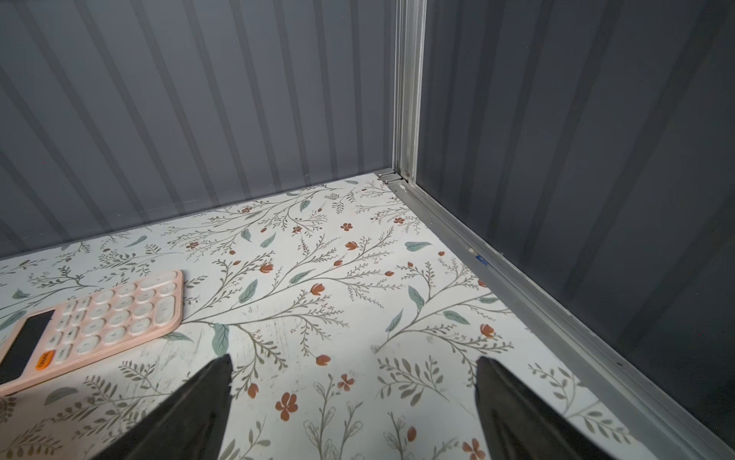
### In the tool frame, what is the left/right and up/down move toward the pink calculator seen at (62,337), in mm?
Go 264 millimetres left and 98 millimetres down.

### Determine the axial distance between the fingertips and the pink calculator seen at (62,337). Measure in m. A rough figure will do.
Roughly 0.10 metres ahead of the tips.

